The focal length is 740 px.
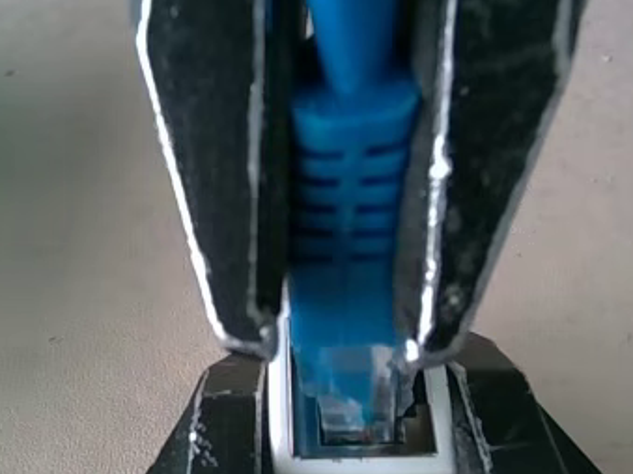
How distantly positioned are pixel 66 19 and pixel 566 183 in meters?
0.117

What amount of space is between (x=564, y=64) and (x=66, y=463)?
0.085 meters

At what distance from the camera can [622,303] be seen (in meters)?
0.119

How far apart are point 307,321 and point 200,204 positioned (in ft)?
0.048

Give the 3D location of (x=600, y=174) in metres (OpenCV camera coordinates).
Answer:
(0.051, -0.011, 0.137)

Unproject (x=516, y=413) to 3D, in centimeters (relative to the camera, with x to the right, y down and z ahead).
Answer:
(2.0, 1.7, 7.3)

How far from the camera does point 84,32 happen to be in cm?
17.1

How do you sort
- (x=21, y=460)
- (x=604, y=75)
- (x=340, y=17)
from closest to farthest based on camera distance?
(x=340, y=17), (x=21, y=460), (x=604, y=75)

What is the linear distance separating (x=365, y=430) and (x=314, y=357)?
0.012m

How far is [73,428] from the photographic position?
0.348 ft

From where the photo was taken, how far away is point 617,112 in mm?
148

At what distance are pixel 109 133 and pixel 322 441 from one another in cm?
9.6

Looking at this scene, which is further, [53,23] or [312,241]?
[53,23]

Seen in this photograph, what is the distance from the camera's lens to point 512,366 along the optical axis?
0.265ft

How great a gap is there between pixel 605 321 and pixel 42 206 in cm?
10.0

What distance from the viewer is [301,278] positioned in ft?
0.199

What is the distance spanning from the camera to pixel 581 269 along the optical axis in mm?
123

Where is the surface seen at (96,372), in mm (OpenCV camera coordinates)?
(-34, 21, 112)

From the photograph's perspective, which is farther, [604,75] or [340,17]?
[604,75]

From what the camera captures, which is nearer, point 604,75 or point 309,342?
point 309,342

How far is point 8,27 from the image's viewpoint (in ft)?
0.569

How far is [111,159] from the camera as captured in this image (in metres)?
0.143

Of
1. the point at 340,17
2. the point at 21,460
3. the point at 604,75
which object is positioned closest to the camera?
the point at 340,17
